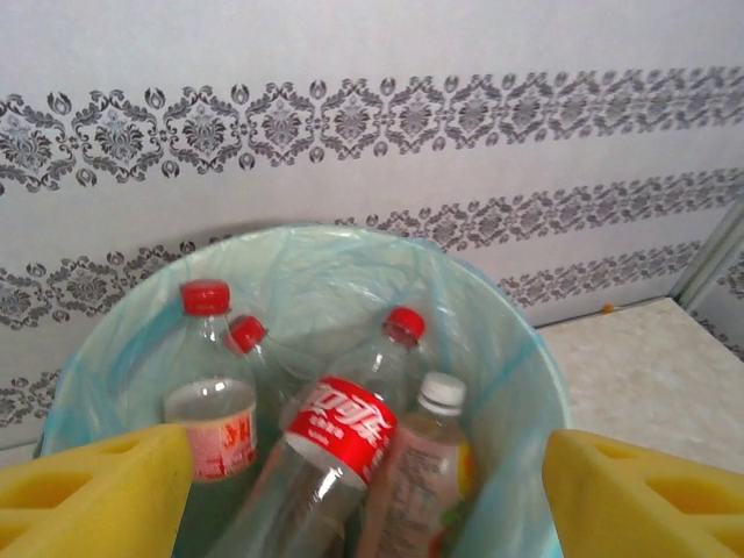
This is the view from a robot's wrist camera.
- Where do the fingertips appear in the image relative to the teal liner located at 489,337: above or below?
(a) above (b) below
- (b) below
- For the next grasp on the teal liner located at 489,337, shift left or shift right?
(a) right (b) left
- (a) right
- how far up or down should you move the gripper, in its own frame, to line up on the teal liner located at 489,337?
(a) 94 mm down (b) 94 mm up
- (a) 94 mm down
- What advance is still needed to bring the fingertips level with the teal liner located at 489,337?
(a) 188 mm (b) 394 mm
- (a) 188 mm
